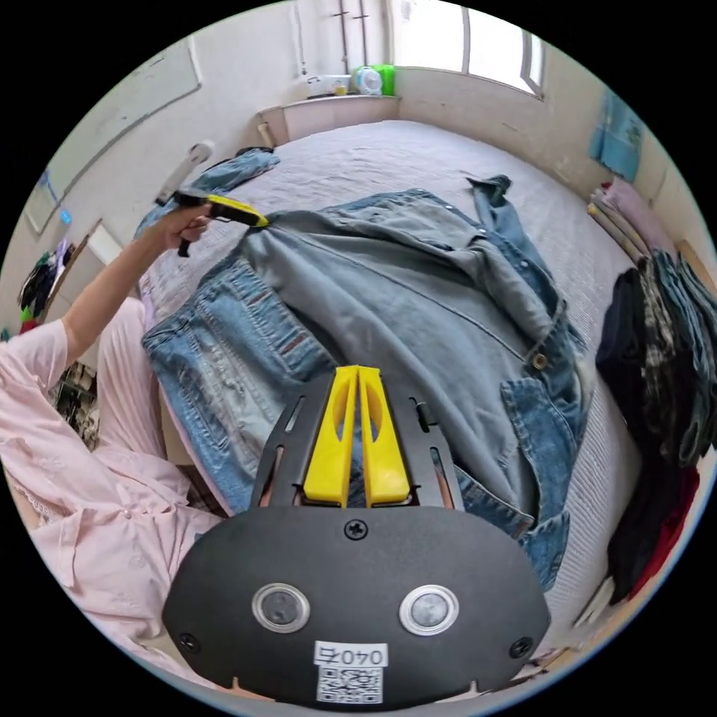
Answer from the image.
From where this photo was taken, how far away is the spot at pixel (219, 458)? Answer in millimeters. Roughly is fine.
209 millimetres
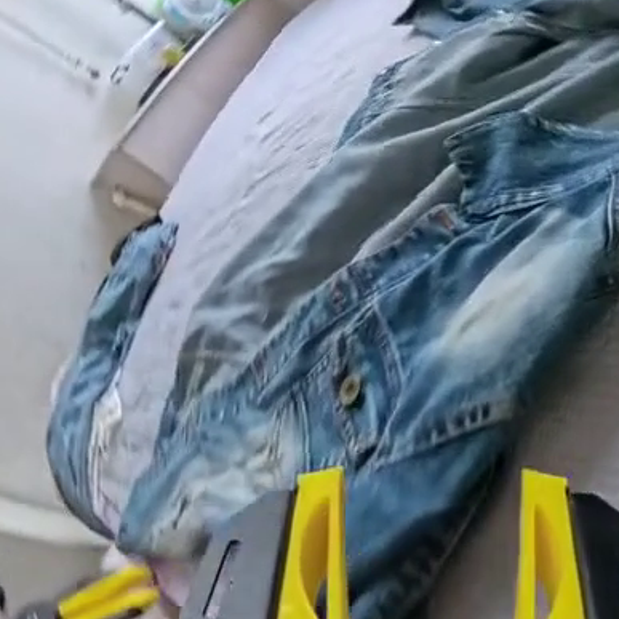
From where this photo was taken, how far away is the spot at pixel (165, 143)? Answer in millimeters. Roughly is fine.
1665 millimetres
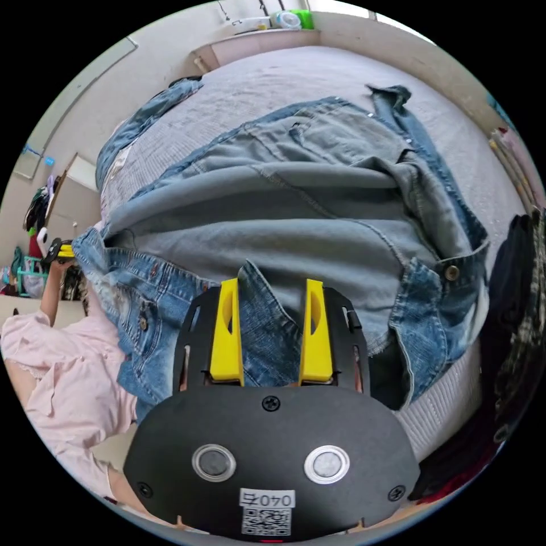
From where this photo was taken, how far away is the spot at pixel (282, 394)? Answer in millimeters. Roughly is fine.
47 millimetres
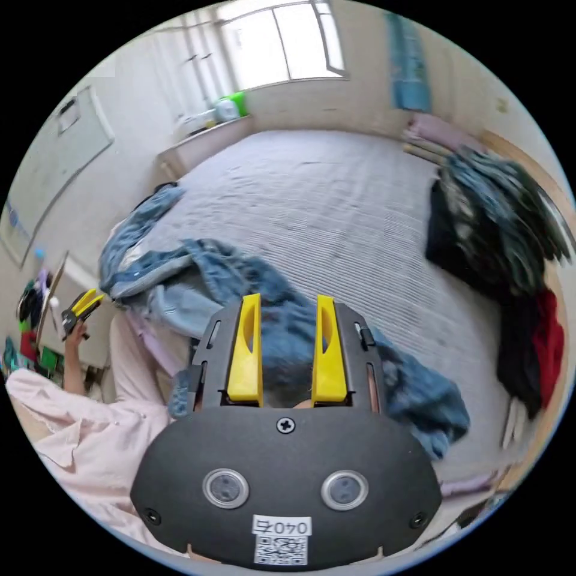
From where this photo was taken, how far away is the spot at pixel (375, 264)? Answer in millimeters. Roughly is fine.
369 millimetres
